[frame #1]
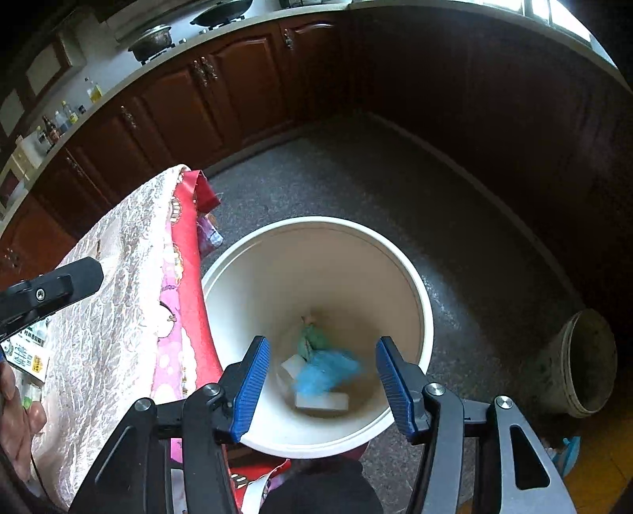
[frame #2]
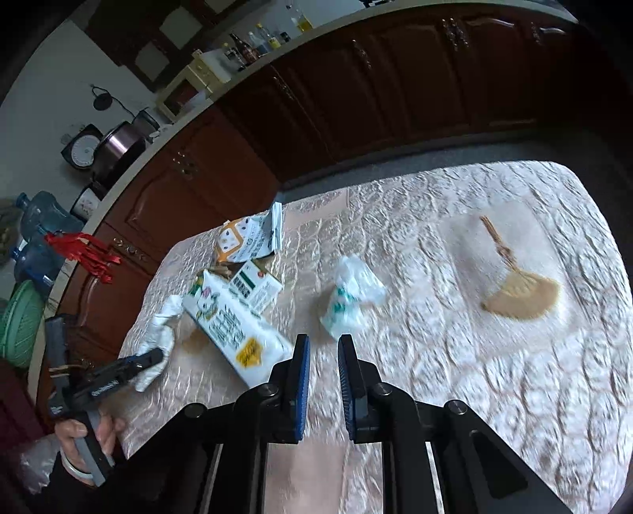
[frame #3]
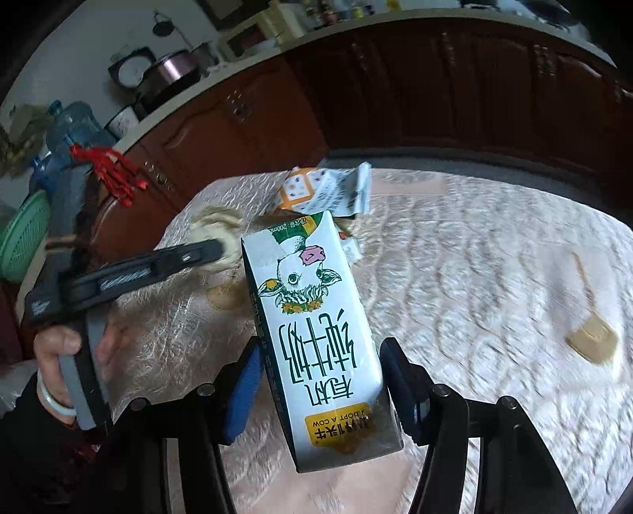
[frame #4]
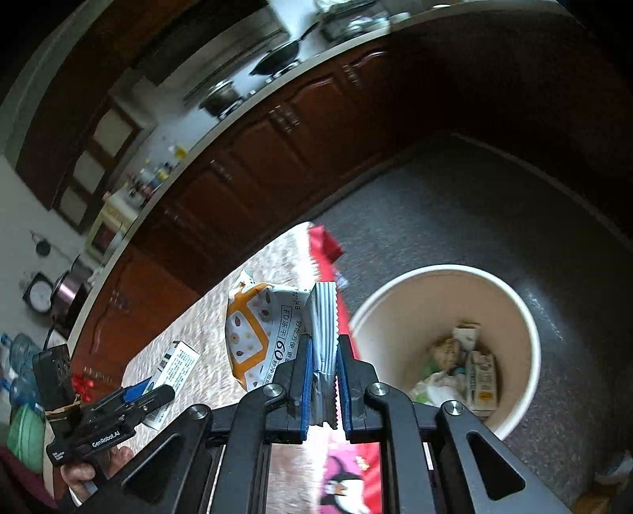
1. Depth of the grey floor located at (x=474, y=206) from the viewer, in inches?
33.9 in
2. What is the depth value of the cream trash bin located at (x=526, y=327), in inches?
8.7 in
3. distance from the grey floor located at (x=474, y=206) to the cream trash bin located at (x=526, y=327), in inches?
33.4 in
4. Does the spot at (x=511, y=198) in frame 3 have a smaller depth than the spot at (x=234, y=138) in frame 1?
Yes
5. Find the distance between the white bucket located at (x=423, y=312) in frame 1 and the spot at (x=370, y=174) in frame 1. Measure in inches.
37.0 in
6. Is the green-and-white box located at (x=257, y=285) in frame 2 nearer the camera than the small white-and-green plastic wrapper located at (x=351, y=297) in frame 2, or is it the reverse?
The small white-and-green plastic wrapper
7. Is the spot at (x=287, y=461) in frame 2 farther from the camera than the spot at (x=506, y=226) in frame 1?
No
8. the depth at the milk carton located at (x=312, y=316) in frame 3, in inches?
4.0 in
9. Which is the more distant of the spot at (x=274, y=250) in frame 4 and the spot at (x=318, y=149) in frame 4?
The spot at (x=318, y=149) in frame 4
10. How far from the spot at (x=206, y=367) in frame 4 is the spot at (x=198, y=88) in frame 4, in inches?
69.4 in
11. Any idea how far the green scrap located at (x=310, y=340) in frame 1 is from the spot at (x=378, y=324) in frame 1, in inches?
5.3 in
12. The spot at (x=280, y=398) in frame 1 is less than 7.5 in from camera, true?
No
